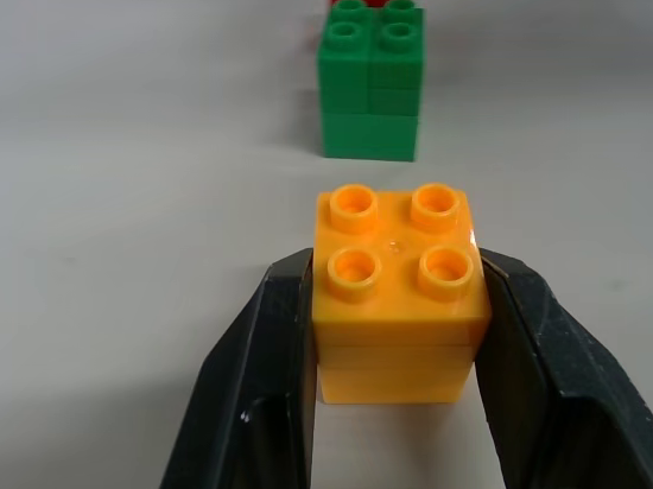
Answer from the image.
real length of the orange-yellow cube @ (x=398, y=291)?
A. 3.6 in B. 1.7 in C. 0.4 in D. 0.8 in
B.
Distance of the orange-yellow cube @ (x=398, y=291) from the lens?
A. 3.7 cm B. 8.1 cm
B.
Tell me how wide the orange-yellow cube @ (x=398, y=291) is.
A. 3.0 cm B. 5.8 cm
A.
